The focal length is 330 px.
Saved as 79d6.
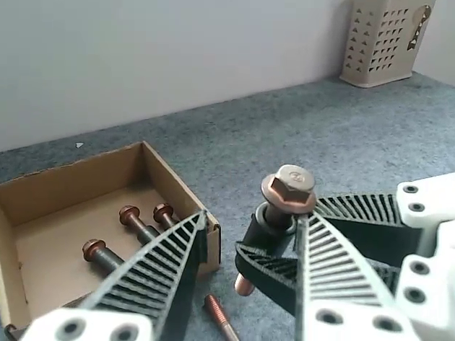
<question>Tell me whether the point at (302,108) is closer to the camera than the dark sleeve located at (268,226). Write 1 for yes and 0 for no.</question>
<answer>0</answer>
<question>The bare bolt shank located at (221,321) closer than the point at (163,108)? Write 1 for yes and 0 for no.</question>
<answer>1</answer>
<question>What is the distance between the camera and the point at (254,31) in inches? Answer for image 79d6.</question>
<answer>about 20.0 inches</answer>
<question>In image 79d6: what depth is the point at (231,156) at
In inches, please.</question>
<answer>about 14.9 inches</answer>
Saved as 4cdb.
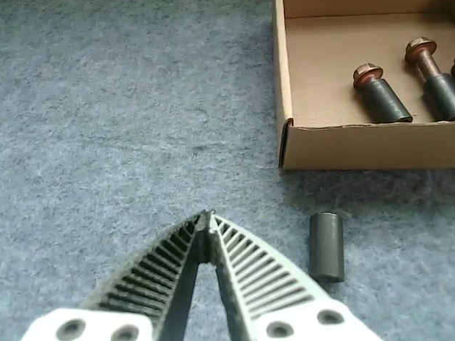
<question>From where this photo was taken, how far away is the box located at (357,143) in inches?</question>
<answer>about 7.0 inches</answer>
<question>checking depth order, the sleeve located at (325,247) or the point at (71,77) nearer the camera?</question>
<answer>the sleeve located at (325,247)</answer>
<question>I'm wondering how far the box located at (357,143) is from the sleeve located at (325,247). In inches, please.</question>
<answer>about 2.3 inches</answer>
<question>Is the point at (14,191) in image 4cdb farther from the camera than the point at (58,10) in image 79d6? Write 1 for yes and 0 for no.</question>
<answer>0</answer>
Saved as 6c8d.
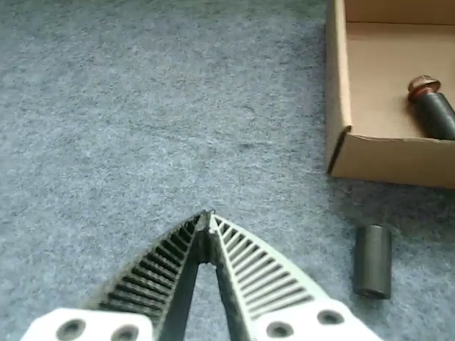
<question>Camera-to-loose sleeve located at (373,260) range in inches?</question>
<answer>about 6.6 inches</answer>
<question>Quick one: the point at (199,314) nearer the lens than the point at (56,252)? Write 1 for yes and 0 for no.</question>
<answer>1</answer>
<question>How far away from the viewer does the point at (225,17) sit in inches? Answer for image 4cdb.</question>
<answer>about 11.6 inches</answer>
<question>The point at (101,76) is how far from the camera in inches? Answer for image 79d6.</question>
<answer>about 17.1 inches</answer>
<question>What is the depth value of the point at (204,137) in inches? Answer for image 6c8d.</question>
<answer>about 9.3 inches</answer>
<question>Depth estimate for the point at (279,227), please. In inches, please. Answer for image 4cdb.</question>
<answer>about 7.6 inches</answer>
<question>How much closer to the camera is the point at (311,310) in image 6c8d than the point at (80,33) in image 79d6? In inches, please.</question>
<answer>12.4 inches</answer>
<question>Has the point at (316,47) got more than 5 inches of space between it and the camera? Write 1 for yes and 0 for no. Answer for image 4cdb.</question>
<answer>1</answer>
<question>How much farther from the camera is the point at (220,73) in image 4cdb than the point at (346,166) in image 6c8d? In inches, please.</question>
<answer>2.7 inches</answer>
